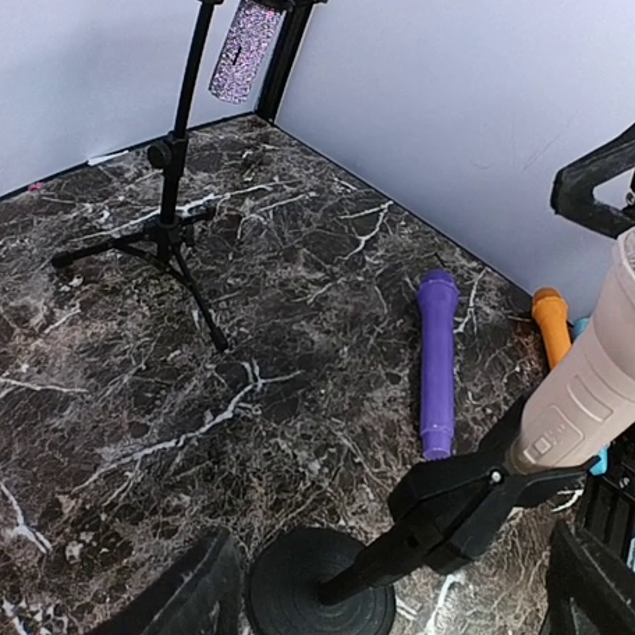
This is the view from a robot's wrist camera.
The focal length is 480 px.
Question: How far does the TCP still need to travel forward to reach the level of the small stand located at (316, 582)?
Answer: About 13.1 cm

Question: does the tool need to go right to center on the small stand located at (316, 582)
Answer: No

